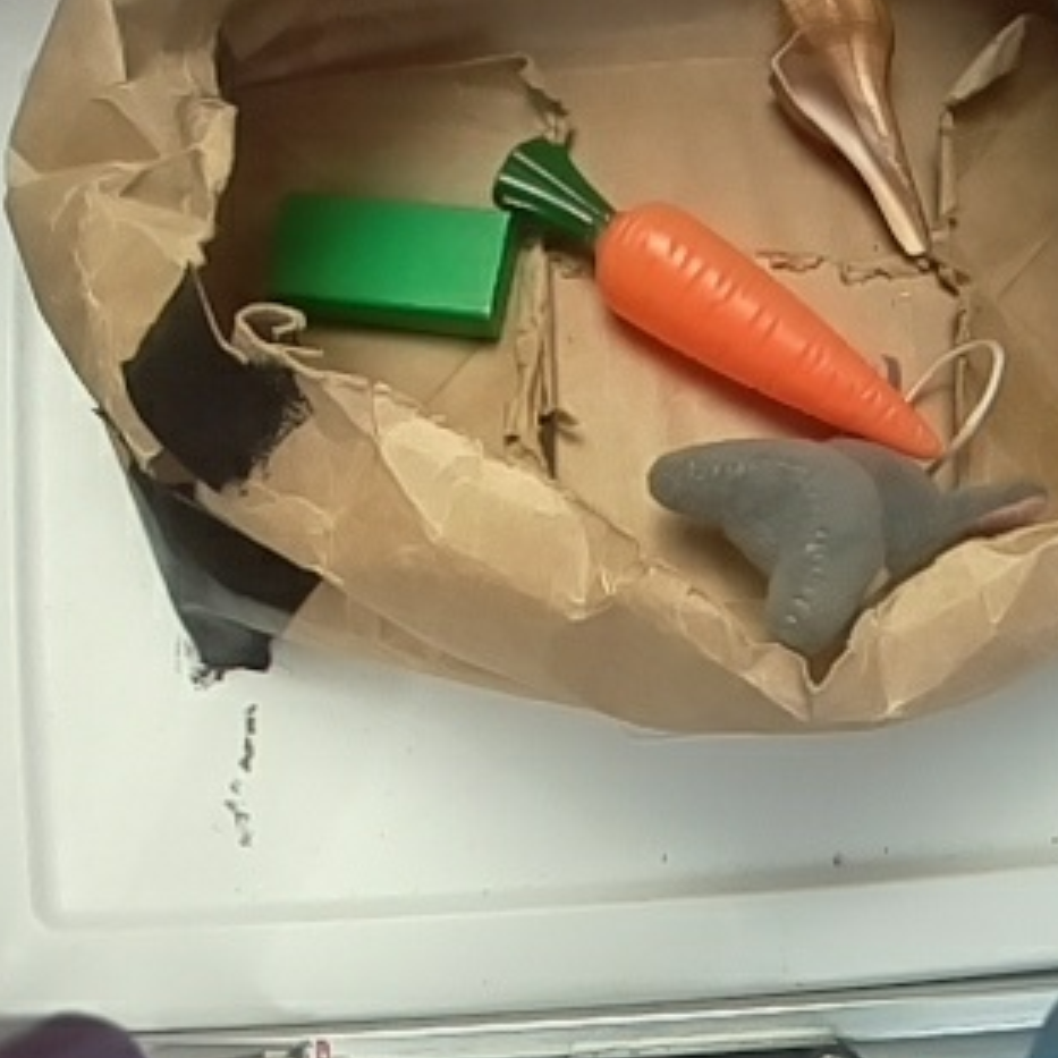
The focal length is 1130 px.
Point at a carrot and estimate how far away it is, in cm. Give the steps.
Position in the image: (671, 273)
Opposite edges: (504, 171), (940, 443)
Span in pixels = √((940 − 504)² + (443 − 171)²) = 514 px
Physical span ≈ 12.8 cm
Depth = focal length × physical span ÷ span in pixels = 1130 × 12.8 ÷ 514 = 28.1 cm
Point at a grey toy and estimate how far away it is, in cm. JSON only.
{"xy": [831, 518], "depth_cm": 23.9}
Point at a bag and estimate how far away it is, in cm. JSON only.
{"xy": [437, 11], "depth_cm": 29.9}
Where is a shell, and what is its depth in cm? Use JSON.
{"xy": [831, 69], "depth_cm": 28.0}
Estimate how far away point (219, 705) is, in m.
0.291
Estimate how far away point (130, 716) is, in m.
0.292
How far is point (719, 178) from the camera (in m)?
0.297
